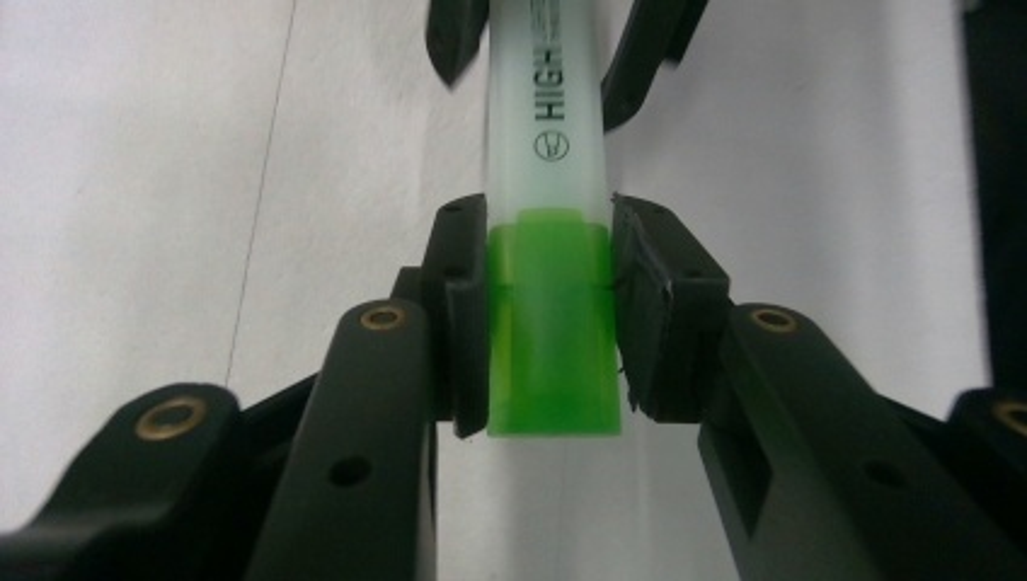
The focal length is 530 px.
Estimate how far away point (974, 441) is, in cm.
6.2
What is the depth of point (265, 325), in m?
0.144
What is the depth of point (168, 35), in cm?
16.0
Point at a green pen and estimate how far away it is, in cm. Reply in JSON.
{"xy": [551, 294], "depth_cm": 8.9}
